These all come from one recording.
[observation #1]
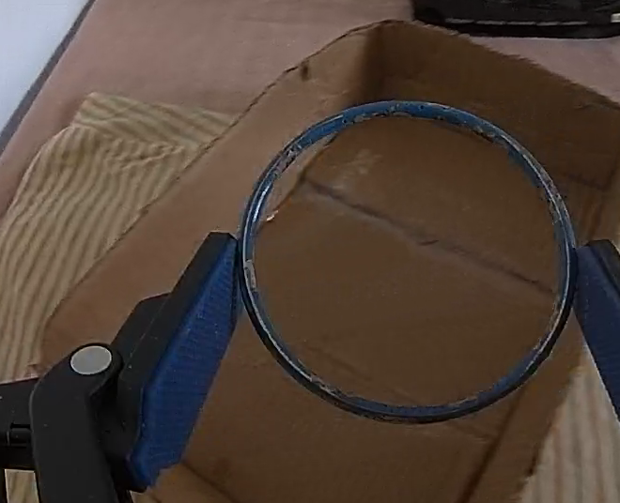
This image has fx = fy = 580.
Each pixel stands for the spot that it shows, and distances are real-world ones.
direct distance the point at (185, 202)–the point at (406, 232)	112 mm
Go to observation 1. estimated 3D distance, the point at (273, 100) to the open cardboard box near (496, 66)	120 mm
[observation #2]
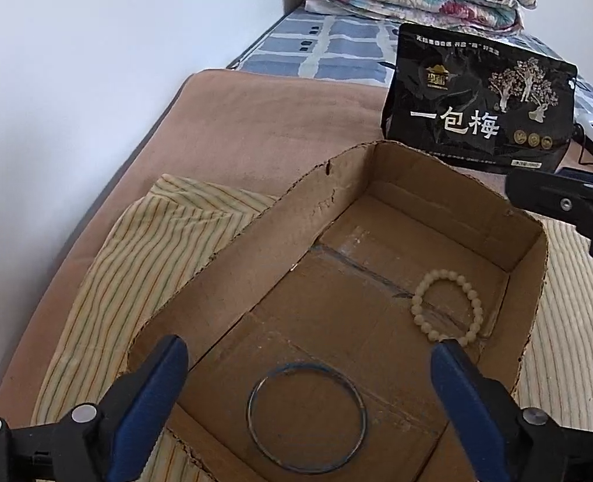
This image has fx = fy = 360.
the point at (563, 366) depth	209 mm
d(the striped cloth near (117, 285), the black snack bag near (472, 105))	389 mm
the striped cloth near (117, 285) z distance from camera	255 mm
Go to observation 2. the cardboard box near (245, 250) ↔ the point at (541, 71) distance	375 mm
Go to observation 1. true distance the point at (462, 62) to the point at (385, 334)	152 mm
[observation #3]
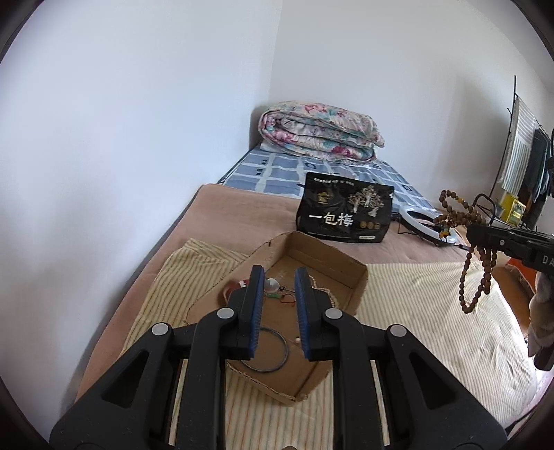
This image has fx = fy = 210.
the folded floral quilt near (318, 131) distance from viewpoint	1119 mm
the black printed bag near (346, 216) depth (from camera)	488 mm
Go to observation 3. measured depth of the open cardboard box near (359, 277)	348 mm
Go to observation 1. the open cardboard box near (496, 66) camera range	284 mm
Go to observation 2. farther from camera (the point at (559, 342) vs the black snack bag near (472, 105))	the black snack bag near (472, 105)
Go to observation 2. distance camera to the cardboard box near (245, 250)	217 mm
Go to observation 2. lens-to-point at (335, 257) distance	273 mm
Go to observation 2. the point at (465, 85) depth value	330 mm
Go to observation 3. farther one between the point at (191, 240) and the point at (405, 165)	the point at (405, 165)
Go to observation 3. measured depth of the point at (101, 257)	237 mm
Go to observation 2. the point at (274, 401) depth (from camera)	201 mm
